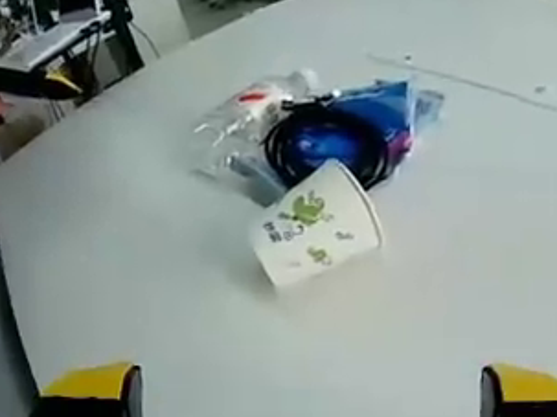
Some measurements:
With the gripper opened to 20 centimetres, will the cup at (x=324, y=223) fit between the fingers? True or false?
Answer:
true
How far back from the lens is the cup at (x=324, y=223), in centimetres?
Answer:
25.2
